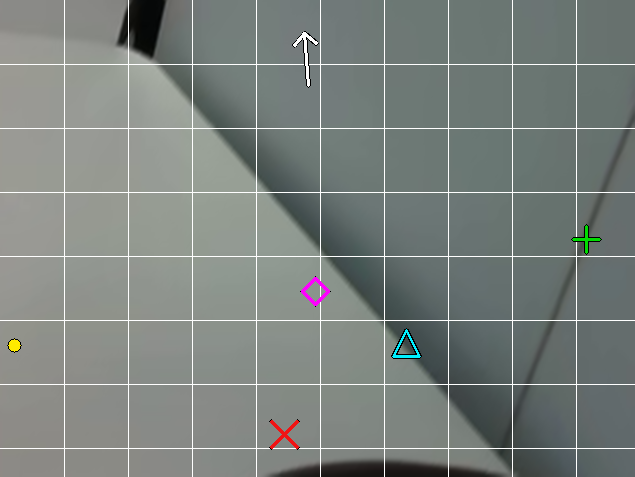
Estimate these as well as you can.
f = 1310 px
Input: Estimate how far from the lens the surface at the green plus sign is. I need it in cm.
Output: approx. 49.9 centimeters
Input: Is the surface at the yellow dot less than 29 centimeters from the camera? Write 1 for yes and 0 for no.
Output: 0
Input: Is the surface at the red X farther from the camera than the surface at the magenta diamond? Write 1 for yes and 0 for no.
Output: 0
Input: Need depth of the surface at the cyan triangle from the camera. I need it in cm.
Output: approx. 60.2 centimeters
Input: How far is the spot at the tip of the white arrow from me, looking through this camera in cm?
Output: approx. 67.5 centimeters
